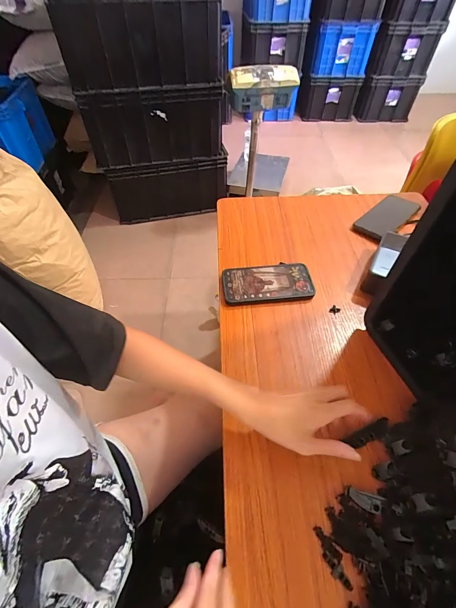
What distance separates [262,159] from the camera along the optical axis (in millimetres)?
1941

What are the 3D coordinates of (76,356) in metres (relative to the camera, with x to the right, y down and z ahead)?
(-0.162, 0.056, 0.327)

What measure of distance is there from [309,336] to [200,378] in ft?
0.716

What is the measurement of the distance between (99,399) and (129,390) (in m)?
0.098

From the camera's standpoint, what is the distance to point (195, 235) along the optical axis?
5.282 ft

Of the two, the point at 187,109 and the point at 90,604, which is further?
the point at 187,109

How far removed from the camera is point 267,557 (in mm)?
327

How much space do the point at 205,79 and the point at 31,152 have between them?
0.915 metres

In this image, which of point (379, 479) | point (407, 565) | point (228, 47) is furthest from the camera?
point (228, 47)

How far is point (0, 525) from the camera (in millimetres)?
271

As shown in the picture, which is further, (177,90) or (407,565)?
(177,90)

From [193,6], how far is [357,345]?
1.325 meters

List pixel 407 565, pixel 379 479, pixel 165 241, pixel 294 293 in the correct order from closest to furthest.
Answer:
1. pixel 407 565
2. pixel 379 479
3. pixel 294 293
4. pixel 165 241

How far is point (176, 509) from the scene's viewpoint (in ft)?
2.198

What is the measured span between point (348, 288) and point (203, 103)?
3.962 feet

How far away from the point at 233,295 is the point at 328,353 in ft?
0.602

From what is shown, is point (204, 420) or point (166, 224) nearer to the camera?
point (204, 420)

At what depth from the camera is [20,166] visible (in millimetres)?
1040

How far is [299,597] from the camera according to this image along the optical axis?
0.310m

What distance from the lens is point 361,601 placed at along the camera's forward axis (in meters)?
0.308

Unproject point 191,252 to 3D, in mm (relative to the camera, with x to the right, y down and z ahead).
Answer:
(-185, -263, 1544)

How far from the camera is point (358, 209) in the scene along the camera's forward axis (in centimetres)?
69.9

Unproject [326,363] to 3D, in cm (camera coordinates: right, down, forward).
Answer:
(15.3, 9.1, 47.3)
